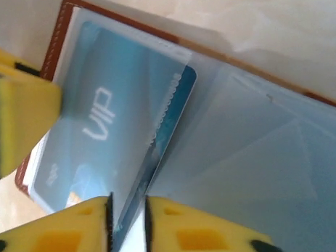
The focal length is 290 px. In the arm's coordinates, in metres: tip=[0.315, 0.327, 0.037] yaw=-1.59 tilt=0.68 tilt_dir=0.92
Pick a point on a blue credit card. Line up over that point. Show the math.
Blue credit card: at (112, 121)
Going straight down, the gripper lands at: (148, 196)
Offset right in the image: about -0.015 m
Offset up in the image: about 0.027 m
Image right, in the arm's axes = (cos(yaw), sin(yaw)) = (cos(-1.59), sin(-1.59)) = (-0.019, -1.000)
Image up, in the arm's axes = (-sin(yaw), cos(yaw)) = (1.000, -0.019)
Move = offset right * image right + offset up * image up = -0.015 * (-0.019, -1.000) + 0.027 * (1.000, -0.019) = (0.027, 0.014) m
New position = tip + move = (0.315, 0.327) + (0.027, 0.014) = (0.342, 0.341) m
Length of the move = sqrt(0.027^2 + 0.014^2) = 0.030 m
Lined up before the move (within 0.02 m)? 0.030 >= 0.02, so no
